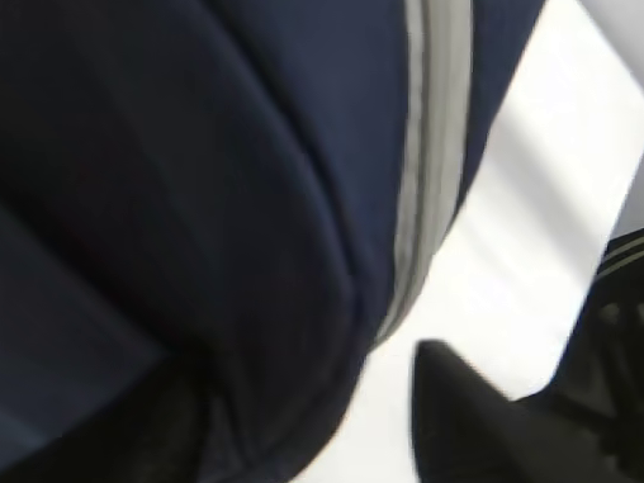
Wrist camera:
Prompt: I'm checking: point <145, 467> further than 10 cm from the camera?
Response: No

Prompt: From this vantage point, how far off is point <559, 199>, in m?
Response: 0.453 m

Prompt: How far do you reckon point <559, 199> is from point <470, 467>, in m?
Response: 0.396 m

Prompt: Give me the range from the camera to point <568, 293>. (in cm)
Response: 42.3 cm

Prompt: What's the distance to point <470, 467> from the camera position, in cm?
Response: 9.2 cm

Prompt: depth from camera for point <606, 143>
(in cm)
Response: 51.8 cm

